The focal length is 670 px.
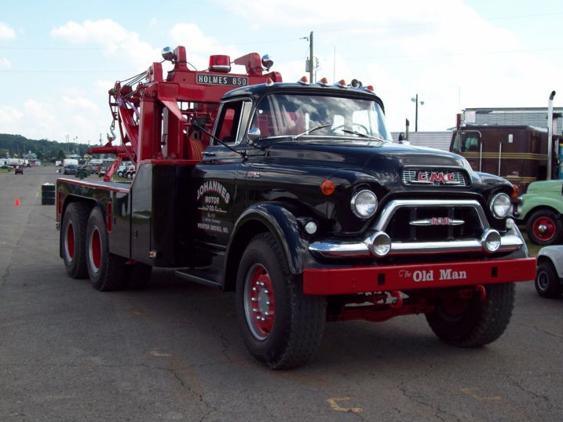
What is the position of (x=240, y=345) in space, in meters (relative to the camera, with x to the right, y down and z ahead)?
(-0.37, 1.21, 6.01)

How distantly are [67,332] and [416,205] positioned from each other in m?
3.48

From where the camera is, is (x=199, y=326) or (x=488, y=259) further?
(x=199, y=326)

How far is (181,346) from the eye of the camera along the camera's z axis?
592 cm

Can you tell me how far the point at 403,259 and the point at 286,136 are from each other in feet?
5.83

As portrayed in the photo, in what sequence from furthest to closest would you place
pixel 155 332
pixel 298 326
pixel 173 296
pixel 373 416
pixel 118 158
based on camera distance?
pixel 118 158, pixel 173 296, pixel 155 332, pixel 298 326, pixel 373 416

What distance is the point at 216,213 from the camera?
21.5 feet

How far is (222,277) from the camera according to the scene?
5.96m

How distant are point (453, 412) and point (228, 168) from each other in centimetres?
322

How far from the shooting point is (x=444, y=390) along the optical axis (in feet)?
15.4

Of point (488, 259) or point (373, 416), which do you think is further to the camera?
point (488, 259)

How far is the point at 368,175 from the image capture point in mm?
4905

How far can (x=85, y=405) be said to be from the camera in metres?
4.18

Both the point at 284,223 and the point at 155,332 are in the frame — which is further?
the point at 155,332

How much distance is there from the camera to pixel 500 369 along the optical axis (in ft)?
17.1

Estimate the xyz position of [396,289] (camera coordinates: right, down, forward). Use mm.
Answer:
(830, 567, 4804)

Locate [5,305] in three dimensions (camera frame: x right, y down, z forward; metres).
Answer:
(-3.02, 1.03, 7.36)

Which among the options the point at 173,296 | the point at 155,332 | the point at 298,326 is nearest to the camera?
the point at 298,326

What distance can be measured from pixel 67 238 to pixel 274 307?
5769mm

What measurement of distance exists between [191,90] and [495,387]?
16.6 feet

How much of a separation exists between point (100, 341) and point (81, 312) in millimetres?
1481

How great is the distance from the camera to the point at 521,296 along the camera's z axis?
7.97 meters

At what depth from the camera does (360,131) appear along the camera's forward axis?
6575mm
